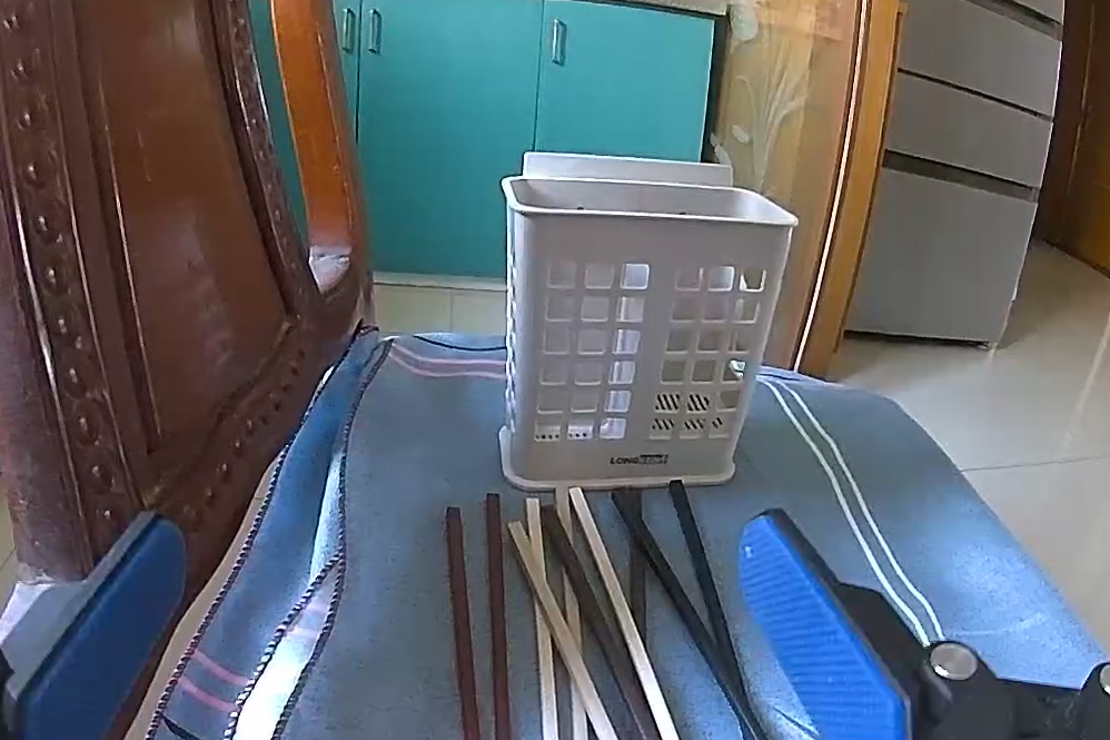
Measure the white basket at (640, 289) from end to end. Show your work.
Actual span ≈ 16.6 cm
Edges: (648, 484), (649, 182)
Apparent span = √((649 − 648)² + (484 − 182)²) = 302 px
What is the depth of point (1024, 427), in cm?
122.5
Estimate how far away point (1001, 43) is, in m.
1.22
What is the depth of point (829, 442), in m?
0.38
